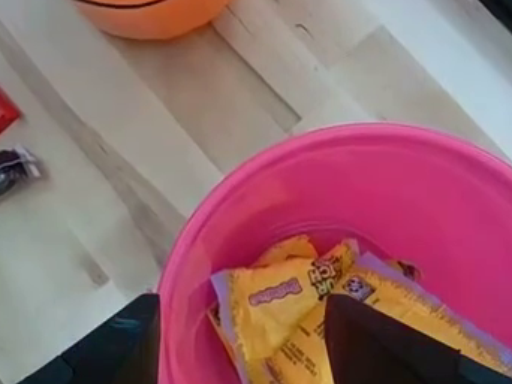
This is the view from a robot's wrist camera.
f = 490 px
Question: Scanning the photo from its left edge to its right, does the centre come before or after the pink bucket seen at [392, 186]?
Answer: Before

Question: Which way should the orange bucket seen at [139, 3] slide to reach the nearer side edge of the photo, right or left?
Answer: Left

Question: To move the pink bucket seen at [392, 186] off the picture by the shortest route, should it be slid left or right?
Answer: Right

